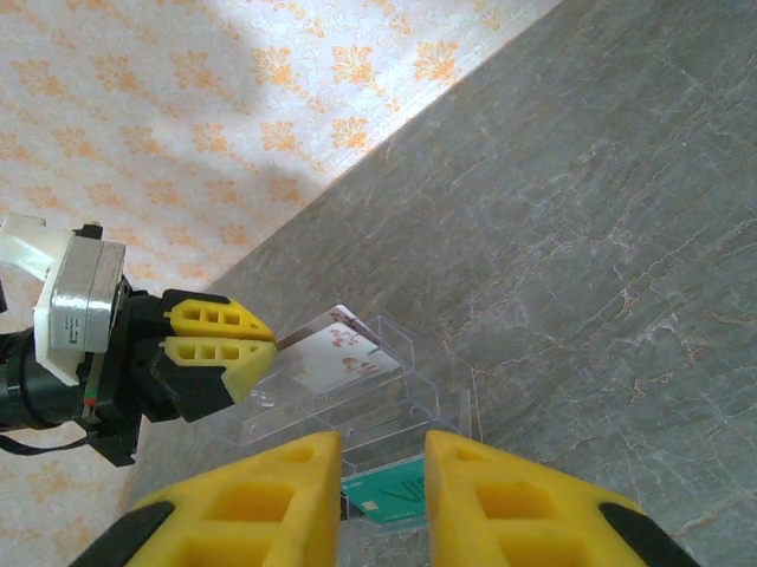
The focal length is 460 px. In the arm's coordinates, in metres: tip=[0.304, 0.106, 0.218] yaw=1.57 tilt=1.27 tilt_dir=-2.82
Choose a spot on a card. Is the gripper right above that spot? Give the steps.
Card: pixel (335, 357)
Where the gripper would land: (707, 559)
Gap right in the image ≈ -0.142 m
Gap up in the image ≈ 0.118 m
Image right, in the arm's axes = (cos(yaw), sin(yaw)) = (cos(1.57), sin(1.57)) = (0.001, 1.000)
Image up, in the arm's axes = (-sin(yaw), cos(yaw)) = (-1.000, 0.001)
Move = gap right × image right + gap up × image up = -0.142 × (0.001, 1.000) + 0.118 × (-1.000, 0.001) = (-0.118, -0.142) m
New position = tip + move = (0.304, 0.106) + (-0.118, -0.142) = (0.186, -0.036) m
Distance to move = √((-0.118)² + (-0.142)²) = 0.185 m
Lined up (within 0.02 m)? 0.185 ≥ 0.02, so no
